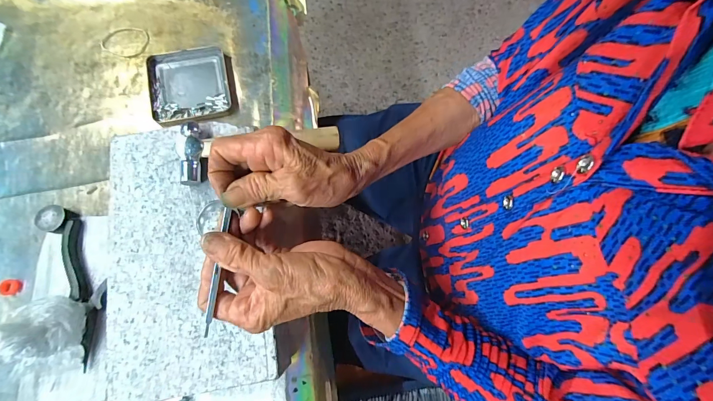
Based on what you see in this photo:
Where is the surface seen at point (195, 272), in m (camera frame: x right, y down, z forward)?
(-0.146, 0.065, 0.295)

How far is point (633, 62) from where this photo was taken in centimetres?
16.7

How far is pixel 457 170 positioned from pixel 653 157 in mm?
175

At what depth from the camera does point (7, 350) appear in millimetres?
286

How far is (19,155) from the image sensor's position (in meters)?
0.400

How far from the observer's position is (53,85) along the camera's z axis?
0.425 meters

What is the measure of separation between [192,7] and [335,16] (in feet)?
2.558

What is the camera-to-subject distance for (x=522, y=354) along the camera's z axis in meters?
0.263

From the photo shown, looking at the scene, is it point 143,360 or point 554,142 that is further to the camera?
point 143,360

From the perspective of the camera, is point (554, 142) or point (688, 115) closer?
point (688, 115)

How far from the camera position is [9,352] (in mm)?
286

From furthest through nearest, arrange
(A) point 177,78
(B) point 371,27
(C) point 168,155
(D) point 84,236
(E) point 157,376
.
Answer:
(B) point 371,27, (A) point 177,78, (D) point 84,236, (C) point 168,155, (E) point 157,376

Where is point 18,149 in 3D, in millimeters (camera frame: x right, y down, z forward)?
(-416, -63, 401)

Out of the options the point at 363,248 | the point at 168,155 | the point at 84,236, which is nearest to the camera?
the point at 168,155

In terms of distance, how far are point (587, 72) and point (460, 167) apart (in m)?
0.136

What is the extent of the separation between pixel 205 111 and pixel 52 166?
0.191m

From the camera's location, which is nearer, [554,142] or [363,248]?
[554,142]

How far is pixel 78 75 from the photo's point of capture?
43.1 centimetres

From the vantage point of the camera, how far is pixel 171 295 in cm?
29.0

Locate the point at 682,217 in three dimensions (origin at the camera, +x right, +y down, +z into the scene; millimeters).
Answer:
(134, 7, 134)

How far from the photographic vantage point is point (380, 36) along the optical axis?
1099 mm

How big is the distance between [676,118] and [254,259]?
0.240m

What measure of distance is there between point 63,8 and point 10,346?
445 millimetres
